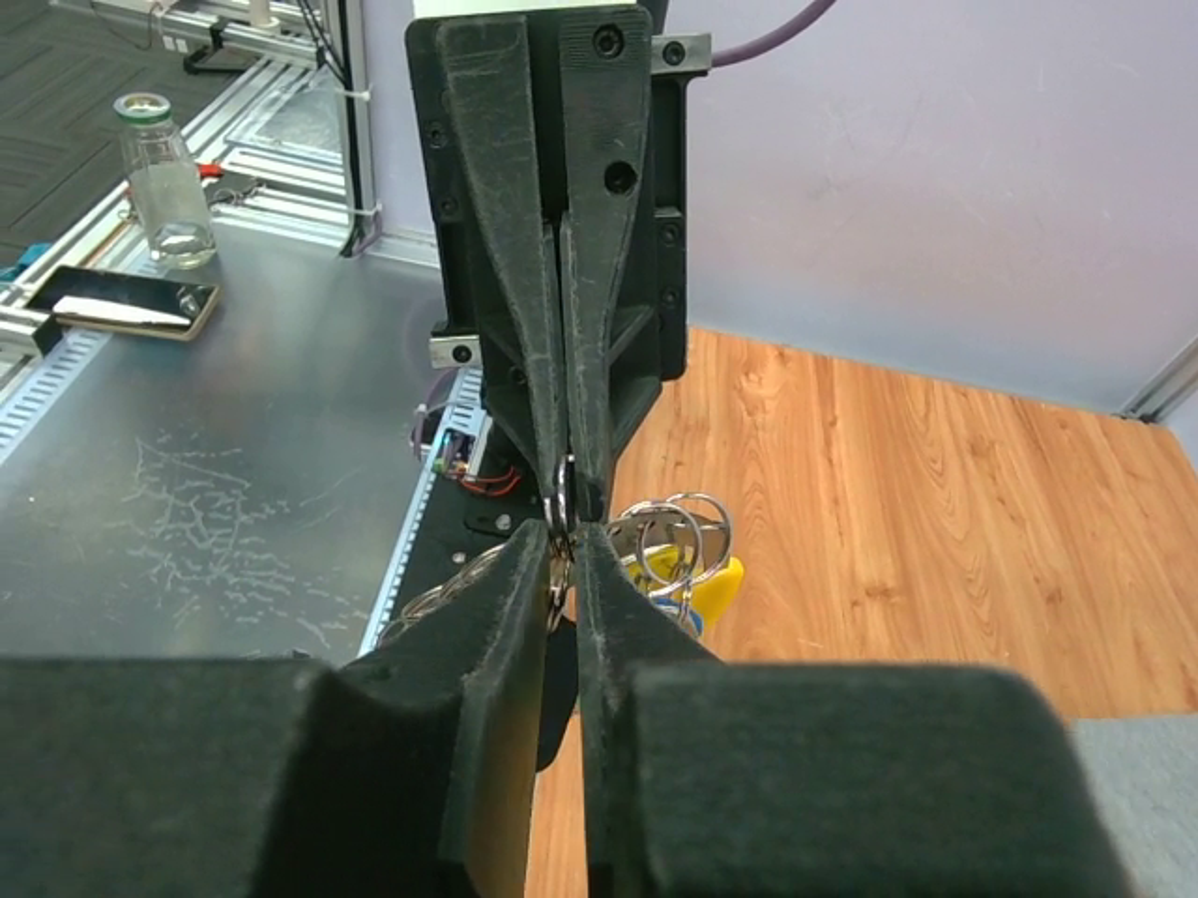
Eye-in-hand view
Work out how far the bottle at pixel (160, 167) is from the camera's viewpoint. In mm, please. 725 mm.
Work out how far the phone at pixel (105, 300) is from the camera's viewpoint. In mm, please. 728 mm.
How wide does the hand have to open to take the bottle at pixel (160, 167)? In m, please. 0.068 m.
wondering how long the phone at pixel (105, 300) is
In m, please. 0.170 m.
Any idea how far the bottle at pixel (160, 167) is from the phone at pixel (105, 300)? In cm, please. 14.5 cm.
